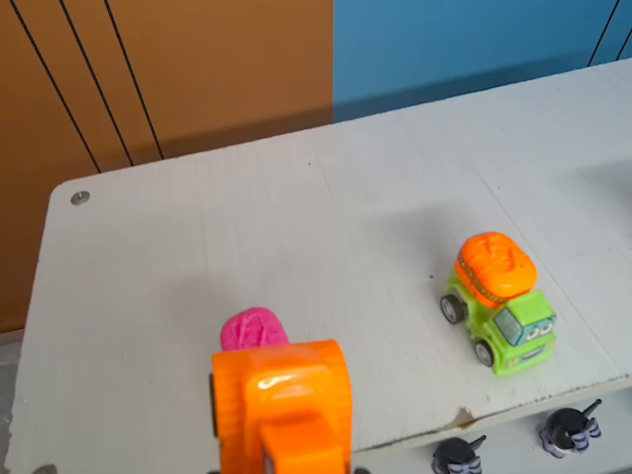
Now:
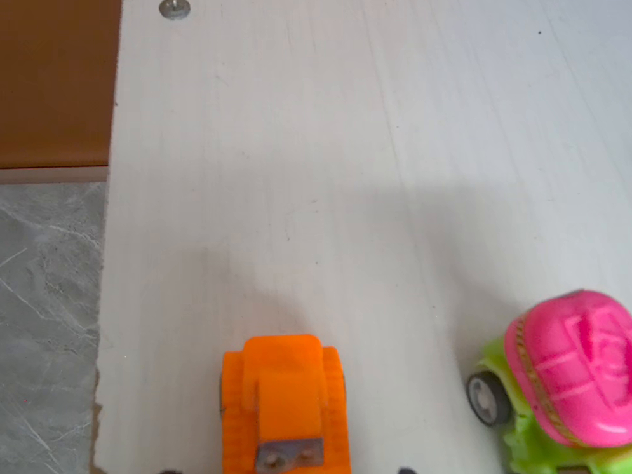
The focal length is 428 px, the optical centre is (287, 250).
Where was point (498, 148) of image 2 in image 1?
[273, 240]
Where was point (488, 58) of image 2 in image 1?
[273, 186]
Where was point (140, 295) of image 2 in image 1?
[40, 368]
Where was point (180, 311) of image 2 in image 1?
[63, 373]
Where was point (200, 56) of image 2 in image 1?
[92, 223]
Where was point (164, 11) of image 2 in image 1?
[73, 202]
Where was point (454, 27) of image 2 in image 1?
[254, 172]
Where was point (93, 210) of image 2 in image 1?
hidden
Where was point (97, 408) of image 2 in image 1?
[9, 435]
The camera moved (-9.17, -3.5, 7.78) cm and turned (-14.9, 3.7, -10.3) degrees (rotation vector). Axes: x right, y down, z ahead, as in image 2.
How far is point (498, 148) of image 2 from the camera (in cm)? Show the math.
In image 1: (273, 240)
Lens distortion: small, but non-square pixels can throw off triangulation
Depth ≈ 15.1 cm
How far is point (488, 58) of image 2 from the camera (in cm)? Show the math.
In image 1: (273, 186)
Lens distortion: small, but non-square pixels can throw off triangulation
Depth ≈ 16.8 cm
